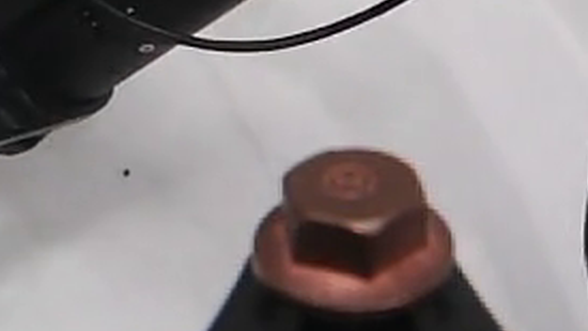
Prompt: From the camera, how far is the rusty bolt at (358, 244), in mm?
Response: 96 mm

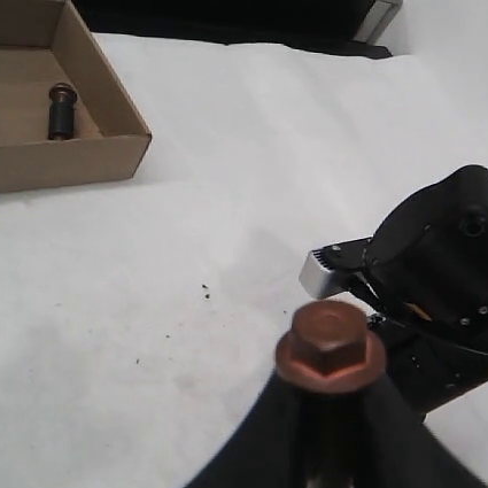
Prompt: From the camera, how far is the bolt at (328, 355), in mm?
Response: 97 mm

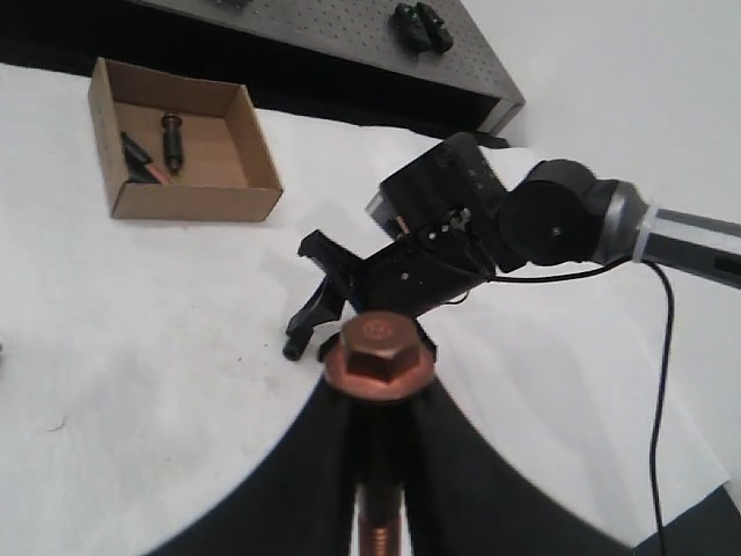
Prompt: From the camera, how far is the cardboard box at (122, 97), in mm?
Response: 578 mm

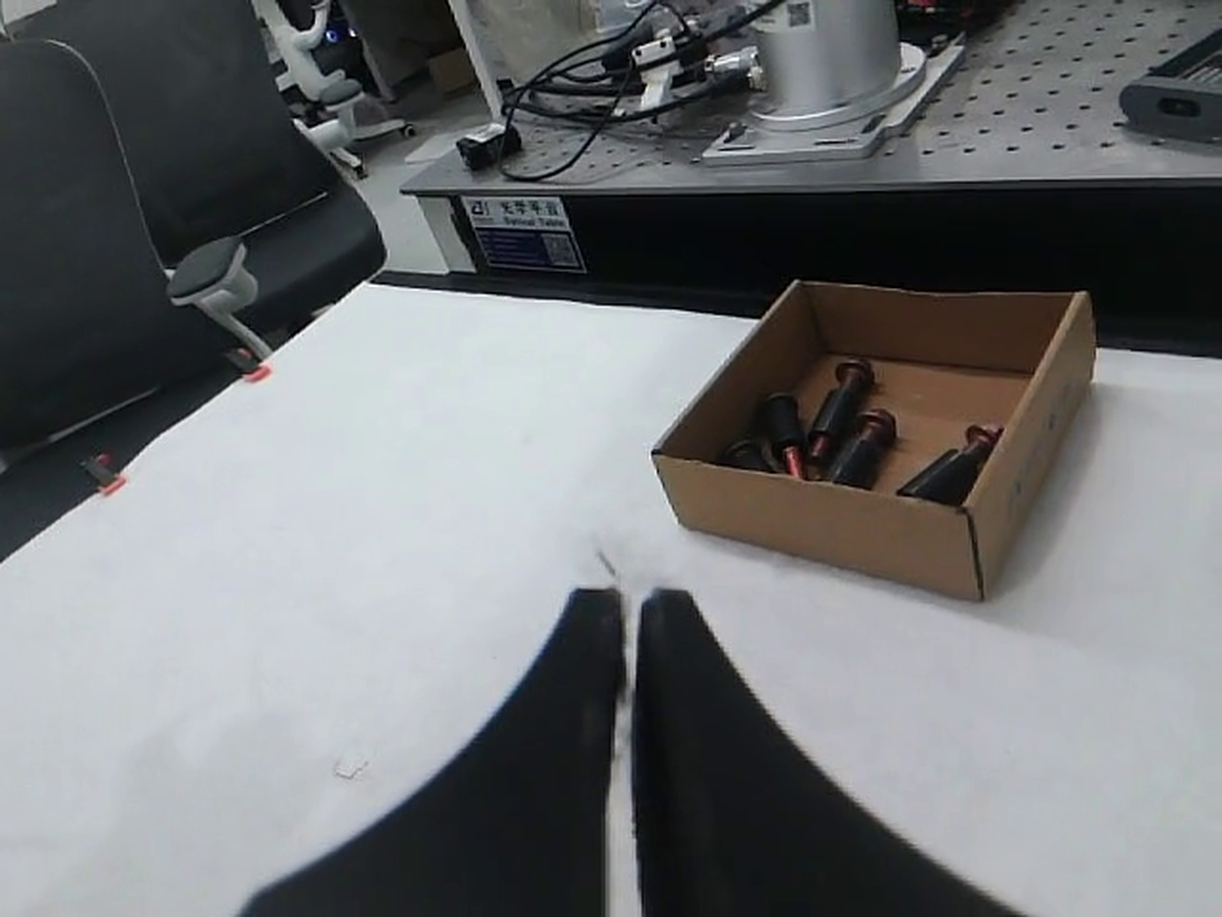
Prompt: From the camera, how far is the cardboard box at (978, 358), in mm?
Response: 478 mm

